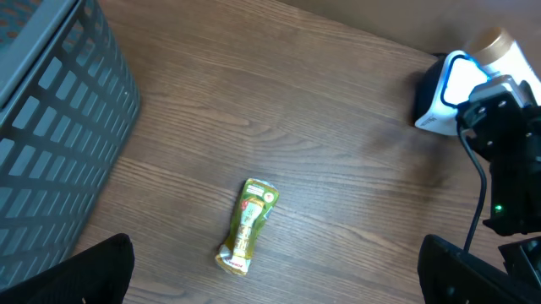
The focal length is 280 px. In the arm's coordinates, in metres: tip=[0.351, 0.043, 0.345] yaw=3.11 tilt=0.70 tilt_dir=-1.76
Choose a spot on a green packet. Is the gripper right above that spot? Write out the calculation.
Green packet: pixel (258, 198)
Spot straight below the gripper: (241, 226)
Error right in the image ≈ 0.024 m
Error up in the image ≈ 0.039 m
Image right, in the arm's axes = (cos(yaw), sin(yaw)) = (cos(3.11), sin(3.11)) = (-1.000, 0.032)
Image up, in the arm's axes = (-sin(yaw), cos(yaw)) = (-0.032, -1.000)
Move = error right * image right + error up * image up = 0.024 * (-1.000, 0.032) + 0.039 * (-0.032, -1.000) = (-0.025, -0.038) m
Target = tip + move = (0.351, 0.043) + (-0.025, -0.038) = (0.326, 0.005) m
Length of the move = sqrt((-0.025)^2 + (-0.038)^2) = 0.045 m
Lined up (within 0.02 m)? 0.045 >= 0.02, so no
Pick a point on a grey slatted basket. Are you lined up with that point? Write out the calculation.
Grey slatted basket: pixel (70, 100)
Spot straight below the gripper: (241, 226)
Error right in the image ≈ -0.168 m
Error up in the image ≈ 0.116 m
Image right, in the arm's axes = (cos(yaw), sin(yaw)) = (cos(3.11), sin(3.11)) = (-1.000, 0.032)
Image up, in the arm's axes = (-sin(yaw), cos(yaw)) = (-0.032, -1.000)
Move = error right * image right + error up * image up = -0.168 * (-1.000, 0.032) + 0.116 * (-0.032, -1.000) = (0.164, -0.121) m
Target = tip + move = (0.351, 0.043) + (0.164, -0.121) = (0.515, -0.078) m
Length of the move = sqrt(0.164^2 + (-0.121)^2) = 0.204 m
Lined up (within 0.02 m)? 0.204 >= 0.02, so no
